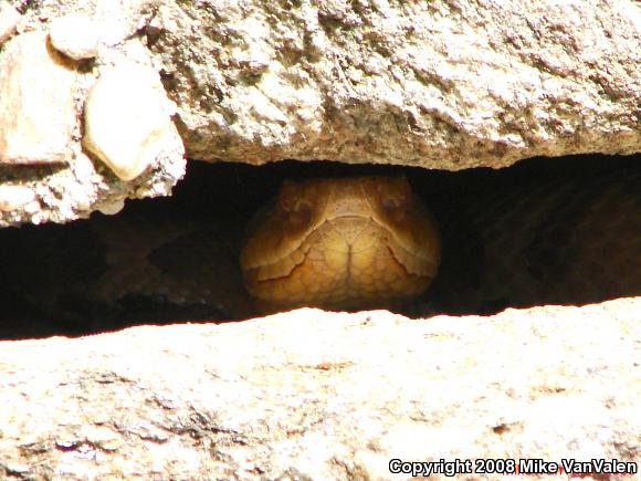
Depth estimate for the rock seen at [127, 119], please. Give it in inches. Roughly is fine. 8 inches
